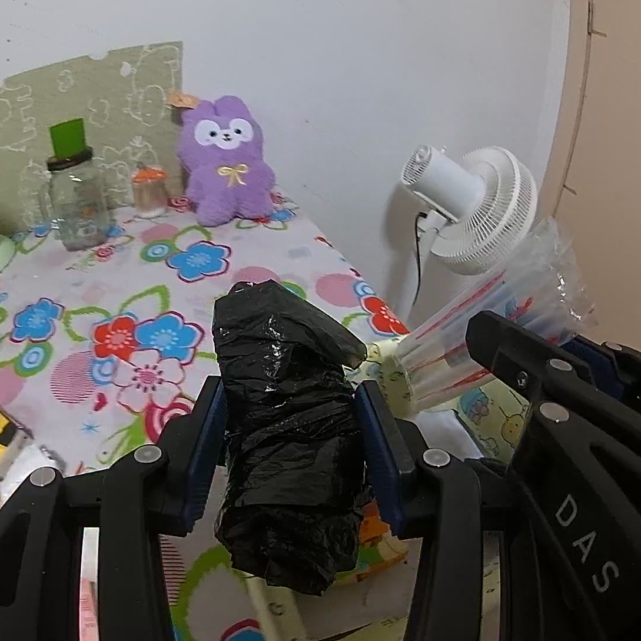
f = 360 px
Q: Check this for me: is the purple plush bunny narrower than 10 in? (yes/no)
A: Yes.
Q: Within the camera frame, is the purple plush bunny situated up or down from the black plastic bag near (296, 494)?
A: up
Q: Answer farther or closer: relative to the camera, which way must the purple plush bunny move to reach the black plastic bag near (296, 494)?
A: closer
